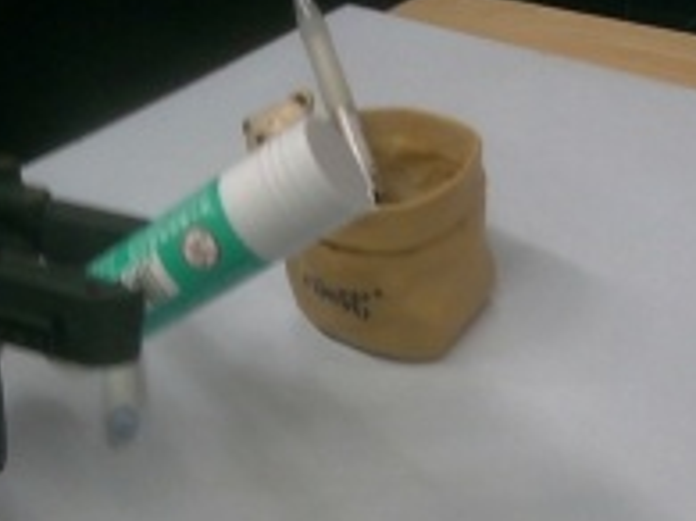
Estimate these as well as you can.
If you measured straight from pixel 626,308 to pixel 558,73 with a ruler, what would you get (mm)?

approx. 213 millimetres

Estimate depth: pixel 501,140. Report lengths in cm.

approx. 43.1 centimetres

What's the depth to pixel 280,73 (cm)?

approx. 56.1 centimetres

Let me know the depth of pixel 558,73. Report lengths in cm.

approx. 48.0 centimetres

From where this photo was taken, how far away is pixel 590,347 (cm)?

approx. 30.0 centimetres

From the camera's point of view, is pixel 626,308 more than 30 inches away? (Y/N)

N

